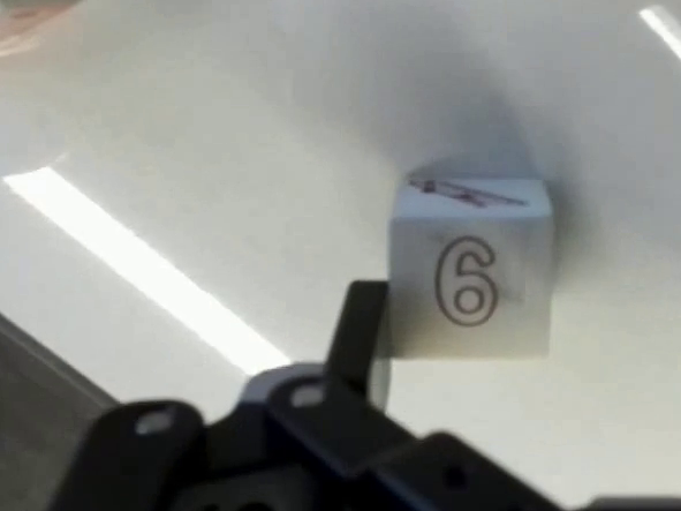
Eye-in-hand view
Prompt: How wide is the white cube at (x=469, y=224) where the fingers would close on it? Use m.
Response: 0.030 m wide.

